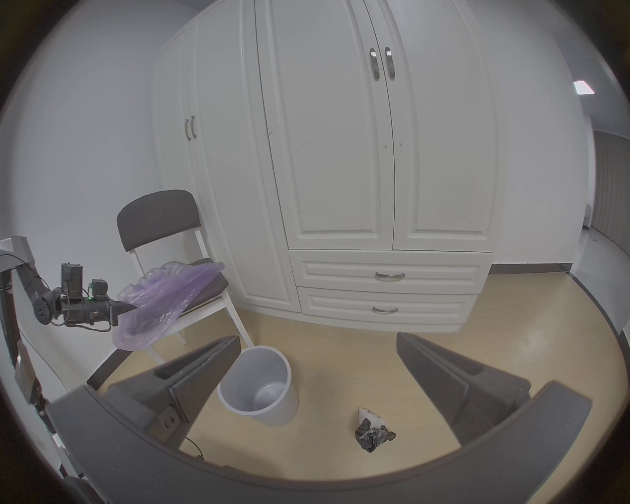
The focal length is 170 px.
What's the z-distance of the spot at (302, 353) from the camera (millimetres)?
approximately 717 mm
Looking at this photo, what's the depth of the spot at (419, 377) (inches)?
approximately 2.6 in
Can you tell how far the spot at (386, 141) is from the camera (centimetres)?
approximately 42.2 cm
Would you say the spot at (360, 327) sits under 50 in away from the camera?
yes
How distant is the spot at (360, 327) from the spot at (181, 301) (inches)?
approximately 30.1 in
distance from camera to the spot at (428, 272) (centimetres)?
approximately 54.8 cm
